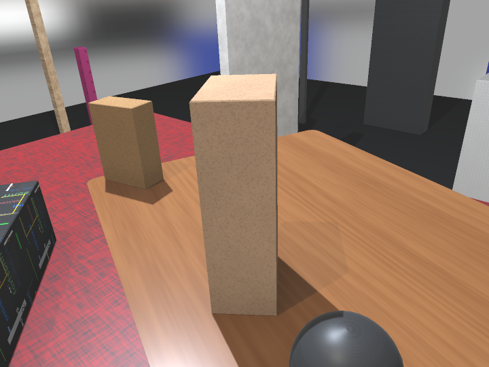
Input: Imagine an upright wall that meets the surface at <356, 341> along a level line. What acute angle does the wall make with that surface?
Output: 78 degrees.
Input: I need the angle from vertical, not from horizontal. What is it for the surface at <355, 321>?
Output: 74 degrees.
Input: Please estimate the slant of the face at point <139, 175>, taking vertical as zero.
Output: 0 degrees.
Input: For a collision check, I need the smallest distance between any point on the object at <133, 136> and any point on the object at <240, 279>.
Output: 7.5 inches.
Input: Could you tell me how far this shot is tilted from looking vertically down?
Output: 63 degrees.
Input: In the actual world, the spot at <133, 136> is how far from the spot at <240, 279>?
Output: 10.8 inches.
